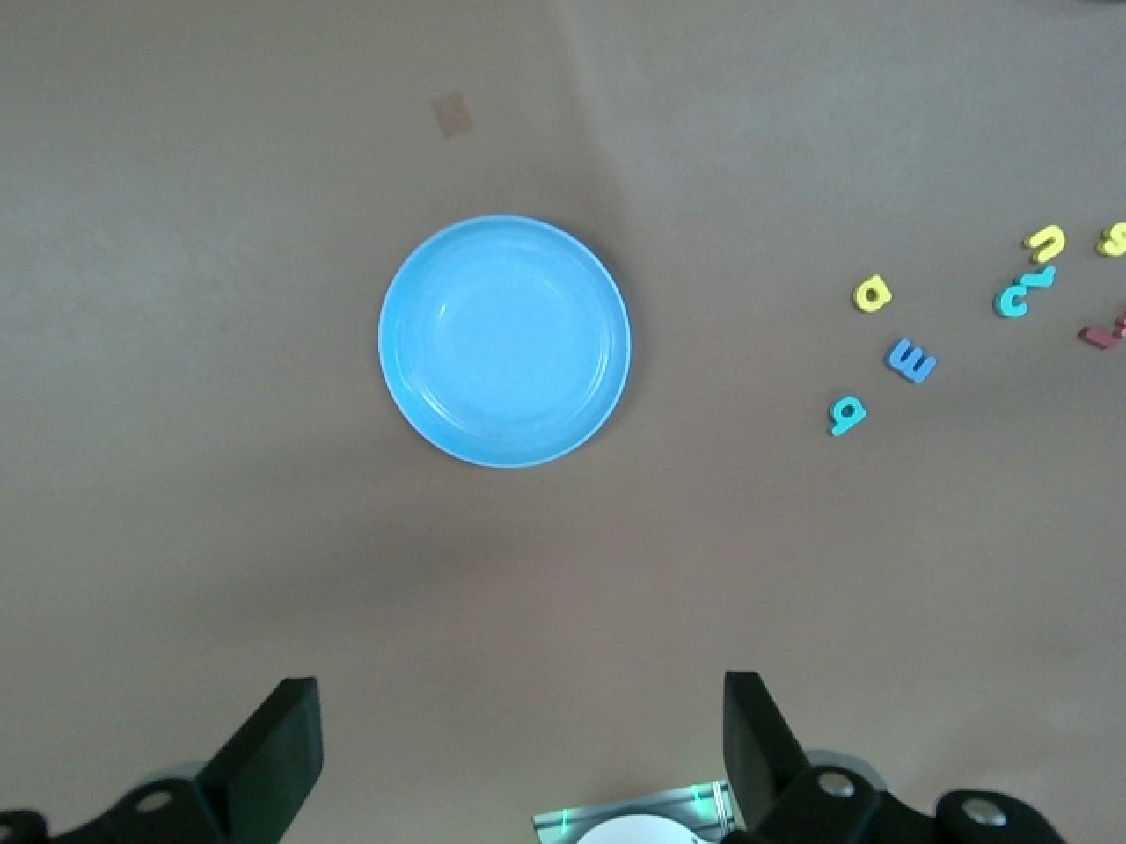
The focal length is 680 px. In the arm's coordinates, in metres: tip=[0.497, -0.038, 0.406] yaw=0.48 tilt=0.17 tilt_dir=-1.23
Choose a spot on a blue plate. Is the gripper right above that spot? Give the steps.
Blue plate: pixel (502, 320)
Spot straight below the gripper: (566, 378)
Offset right in the image ~ -0.051 m
Offset up in the image ~ 0.048 m
Image right, in the arm's axes = (cos(yaw), sin(yaw)) = (cos(0.48), sin(0.48)) = (0.887, 0.462)
Image up, in the arm's axes = (-sin(yaw), cos(yaw)) = (-0.462, 0.887)
Move = offset right * image right + offset up * image up = -0.051 * (0.887, 0.462) + 0.048 * (-0.462, 0.887) = (-0.067, 0.019) m
Target = tip + move = (0.497, -0.038) + (-0.067, 0.019) = (0.430, -0.019) m
Distance to move = sqrt((-0.067)**2 + 0.019**2) = 0.070 m
Lined up (within 0.02 m)? 0.070 >= 0.02, so no
